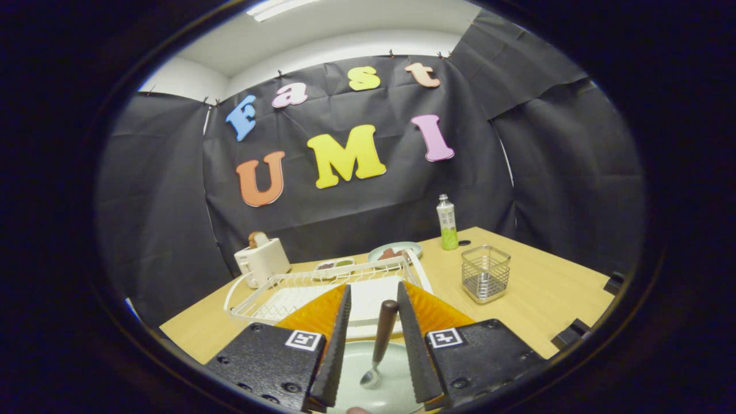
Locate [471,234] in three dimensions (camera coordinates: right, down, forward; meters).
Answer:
(0.416, 0.115, 0.705)

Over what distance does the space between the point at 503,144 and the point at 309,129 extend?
1.074 m

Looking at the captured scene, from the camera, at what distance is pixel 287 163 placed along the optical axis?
841 mm

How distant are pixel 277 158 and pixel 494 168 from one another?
116.9 cm

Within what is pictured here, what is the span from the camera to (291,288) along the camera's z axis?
1.509 feet

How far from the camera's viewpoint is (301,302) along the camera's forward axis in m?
0.381

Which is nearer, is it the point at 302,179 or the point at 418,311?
the point at 418,311

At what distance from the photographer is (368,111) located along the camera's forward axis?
85.0 cm

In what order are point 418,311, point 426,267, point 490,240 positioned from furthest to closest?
point 490,240, point 426,267, point 418,311

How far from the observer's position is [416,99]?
846 millimetres

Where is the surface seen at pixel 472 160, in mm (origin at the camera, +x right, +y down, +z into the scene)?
(536, -311, 859)

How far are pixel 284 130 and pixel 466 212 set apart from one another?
109.0cm

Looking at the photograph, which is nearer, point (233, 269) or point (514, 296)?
point (514, 296)

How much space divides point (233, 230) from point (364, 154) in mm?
866

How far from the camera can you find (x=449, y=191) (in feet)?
2.873

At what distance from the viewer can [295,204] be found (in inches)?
33.82

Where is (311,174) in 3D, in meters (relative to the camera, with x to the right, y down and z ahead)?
(-0.303, -0.206, 0.858)

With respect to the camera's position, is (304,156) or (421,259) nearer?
(421,259)

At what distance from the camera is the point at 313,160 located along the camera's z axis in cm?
85.4

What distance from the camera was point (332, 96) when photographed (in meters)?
0.826

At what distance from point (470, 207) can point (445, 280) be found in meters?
0.619

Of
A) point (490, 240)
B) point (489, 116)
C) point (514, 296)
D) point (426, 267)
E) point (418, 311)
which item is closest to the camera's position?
point (418, 311)

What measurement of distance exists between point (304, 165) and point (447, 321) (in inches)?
36.33
